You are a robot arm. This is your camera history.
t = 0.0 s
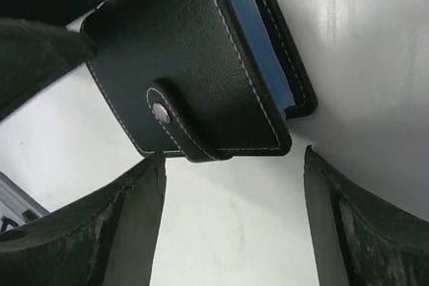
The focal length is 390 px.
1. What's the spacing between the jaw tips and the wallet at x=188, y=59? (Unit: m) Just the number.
0.042
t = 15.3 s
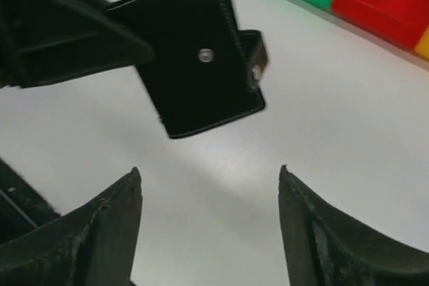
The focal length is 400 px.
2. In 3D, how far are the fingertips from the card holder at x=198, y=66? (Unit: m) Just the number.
0.126
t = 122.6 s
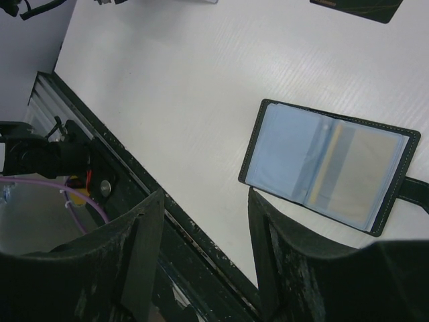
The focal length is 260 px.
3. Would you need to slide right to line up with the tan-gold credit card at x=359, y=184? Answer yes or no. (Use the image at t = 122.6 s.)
Yes
